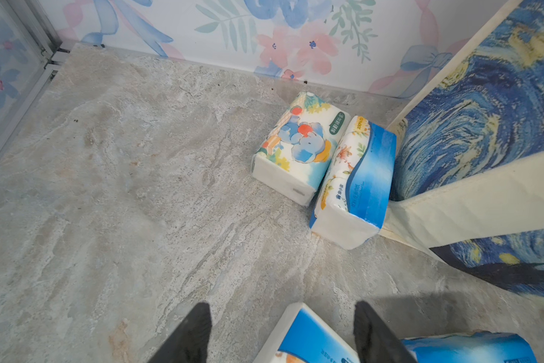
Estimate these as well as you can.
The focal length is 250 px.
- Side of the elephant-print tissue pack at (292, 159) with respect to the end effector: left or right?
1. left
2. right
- 2.
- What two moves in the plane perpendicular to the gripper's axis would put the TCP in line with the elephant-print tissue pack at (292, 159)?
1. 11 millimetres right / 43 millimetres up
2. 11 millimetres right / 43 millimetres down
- 2.
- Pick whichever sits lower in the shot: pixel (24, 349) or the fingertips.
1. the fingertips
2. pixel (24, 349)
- 2.
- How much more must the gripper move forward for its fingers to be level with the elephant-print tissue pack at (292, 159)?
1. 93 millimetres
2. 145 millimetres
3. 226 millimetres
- 3.
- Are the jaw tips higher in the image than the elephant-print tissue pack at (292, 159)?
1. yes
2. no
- 2.
